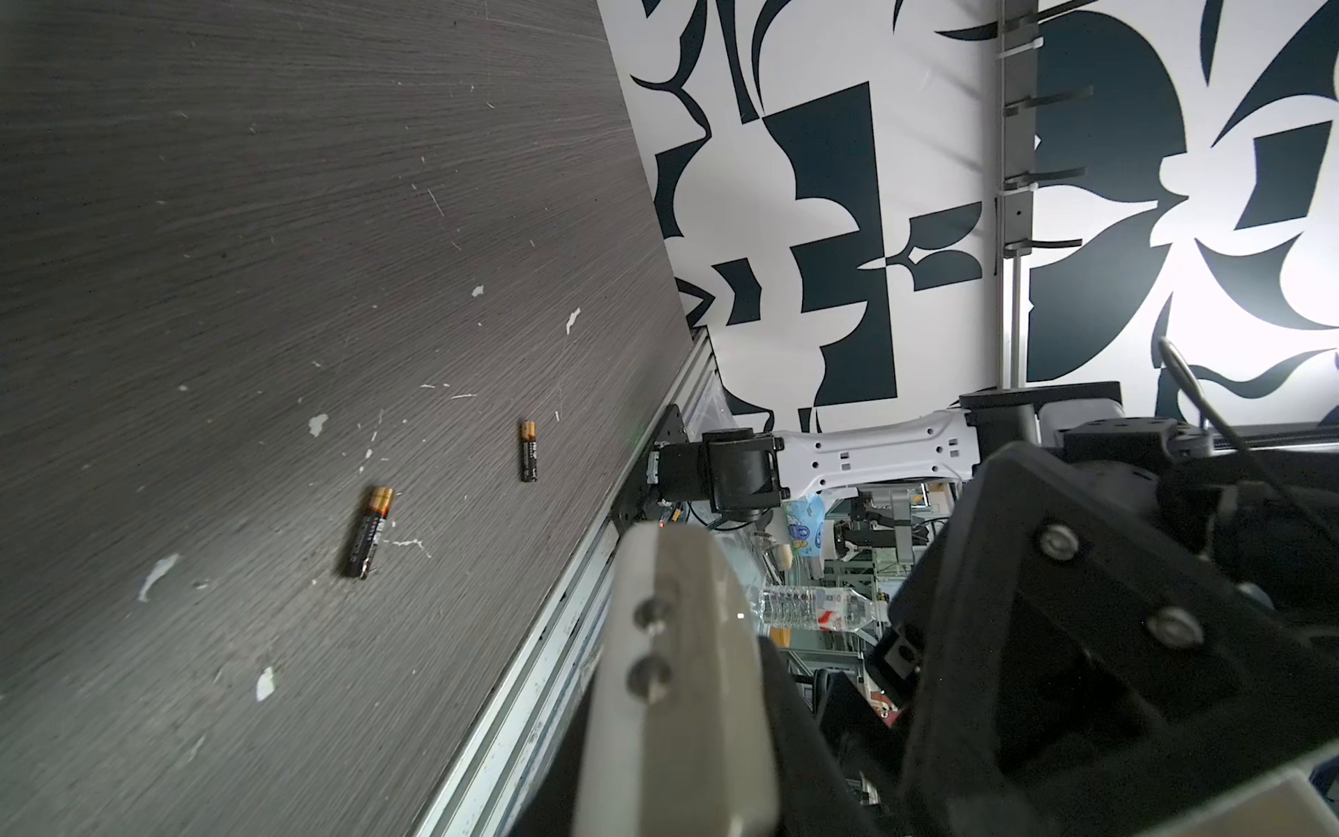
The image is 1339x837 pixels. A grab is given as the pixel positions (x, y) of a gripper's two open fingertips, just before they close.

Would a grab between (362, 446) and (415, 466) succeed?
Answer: No

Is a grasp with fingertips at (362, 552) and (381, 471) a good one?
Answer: No

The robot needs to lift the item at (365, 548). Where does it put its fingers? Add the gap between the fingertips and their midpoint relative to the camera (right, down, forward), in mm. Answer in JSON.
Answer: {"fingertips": [[335, 521], [393, 537]], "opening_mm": 32, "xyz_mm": [-166, 63, 241]}

